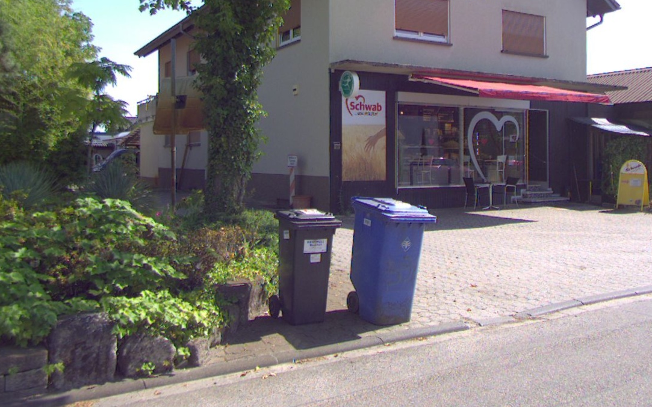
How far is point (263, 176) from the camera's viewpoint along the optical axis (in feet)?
59.4

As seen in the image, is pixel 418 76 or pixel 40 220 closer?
pixel 40 220

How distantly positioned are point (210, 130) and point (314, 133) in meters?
7.19

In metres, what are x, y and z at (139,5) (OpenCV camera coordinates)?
(-2.97, -3.03, 9.15)

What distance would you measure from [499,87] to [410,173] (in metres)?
4.48

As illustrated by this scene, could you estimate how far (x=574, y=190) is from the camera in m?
19.4

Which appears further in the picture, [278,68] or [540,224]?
[278,68]

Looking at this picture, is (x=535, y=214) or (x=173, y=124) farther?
(x=535, y=214)

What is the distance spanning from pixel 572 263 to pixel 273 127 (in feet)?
34.3

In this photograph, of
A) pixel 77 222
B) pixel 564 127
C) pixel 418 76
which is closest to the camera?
pixel 77 222

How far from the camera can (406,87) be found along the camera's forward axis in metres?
15.9

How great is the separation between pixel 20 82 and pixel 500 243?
16620 mm

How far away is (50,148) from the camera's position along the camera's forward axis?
18.2 meters

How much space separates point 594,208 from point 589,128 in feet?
19.0

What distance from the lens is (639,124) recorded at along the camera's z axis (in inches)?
758

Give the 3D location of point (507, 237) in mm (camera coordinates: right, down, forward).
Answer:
(3345, 584, 11126)

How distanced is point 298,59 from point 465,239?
7.39m

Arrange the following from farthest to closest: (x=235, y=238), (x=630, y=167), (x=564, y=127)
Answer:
(x=564, y=127)
(x=630, y=167)
(x=235, y=238)

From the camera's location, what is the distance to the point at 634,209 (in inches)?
622

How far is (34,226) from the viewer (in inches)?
191

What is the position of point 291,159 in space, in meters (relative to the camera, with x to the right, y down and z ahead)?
(-0.94, -1.17, 15.84)

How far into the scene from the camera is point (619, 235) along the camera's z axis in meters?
11.6

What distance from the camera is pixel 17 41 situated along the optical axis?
18.1 m
